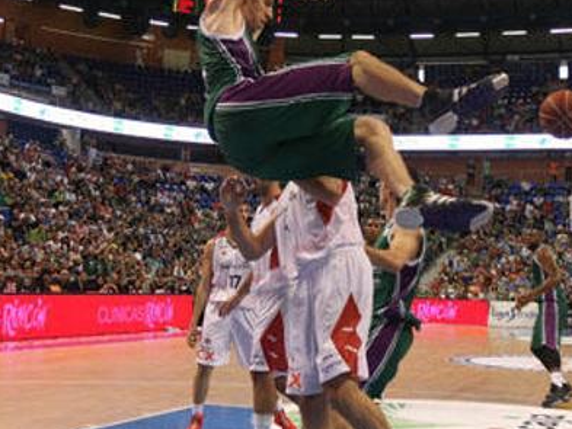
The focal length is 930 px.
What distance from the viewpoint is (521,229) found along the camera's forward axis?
37.3 meters

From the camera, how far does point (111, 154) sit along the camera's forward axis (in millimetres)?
39471

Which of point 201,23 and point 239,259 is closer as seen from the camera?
point 201,23

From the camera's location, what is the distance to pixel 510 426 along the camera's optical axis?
8.92m

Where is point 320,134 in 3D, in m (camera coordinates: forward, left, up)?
(4.01, -0.15, 0.35)

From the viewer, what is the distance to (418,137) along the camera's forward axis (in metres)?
41.6

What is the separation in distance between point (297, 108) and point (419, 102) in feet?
1.93

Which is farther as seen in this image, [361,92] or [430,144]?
[430,144]

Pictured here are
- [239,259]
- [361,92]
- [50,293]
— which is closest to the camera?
[361,92]

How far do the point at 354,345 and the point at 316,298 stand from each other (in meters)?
0.28

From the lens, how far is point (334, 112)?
12.9 ft

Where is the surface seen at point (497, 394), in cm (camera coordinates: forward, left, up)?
(1155, -259, -221)

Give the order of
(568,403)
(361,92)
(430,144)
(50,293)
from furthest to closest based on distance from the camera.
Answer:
(430,144) → (50,293) → (568,403) → (361,92)

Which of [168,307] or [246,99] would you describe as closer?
[246,99]

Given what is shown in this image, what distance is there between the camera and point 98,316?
20858 millimetres

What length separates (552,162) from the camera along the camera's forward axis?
1667 inches

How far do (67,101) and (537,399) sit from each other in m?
29.1

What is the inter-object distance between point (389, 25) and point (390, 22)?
169 millimetres

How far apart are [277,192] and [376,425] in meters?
2.99

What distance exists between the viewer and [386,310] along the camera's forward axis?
6.28 metres

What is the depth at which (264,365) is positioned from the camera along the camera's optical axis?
684 centimetres

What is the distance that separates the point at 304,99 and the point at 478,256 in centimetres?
3120

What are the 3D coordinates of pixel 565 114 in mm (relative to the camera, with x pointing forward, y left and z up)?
(8497, -2560, 921)
